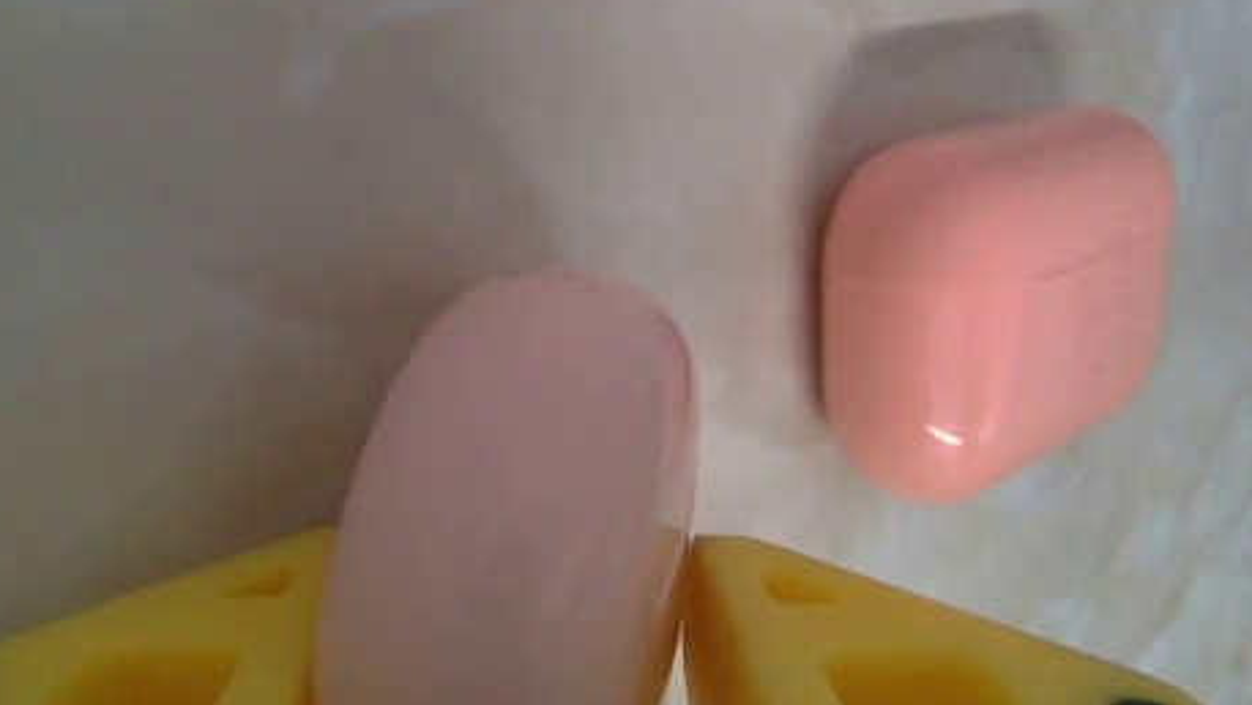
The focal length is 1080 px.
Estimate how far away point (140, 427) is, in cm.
8.3
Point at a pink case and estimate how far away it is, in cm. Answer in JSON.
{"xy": [999, 252], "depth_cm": 11.8}
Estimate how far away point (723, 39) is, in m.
0.115
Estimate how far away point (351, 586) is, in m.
0.063
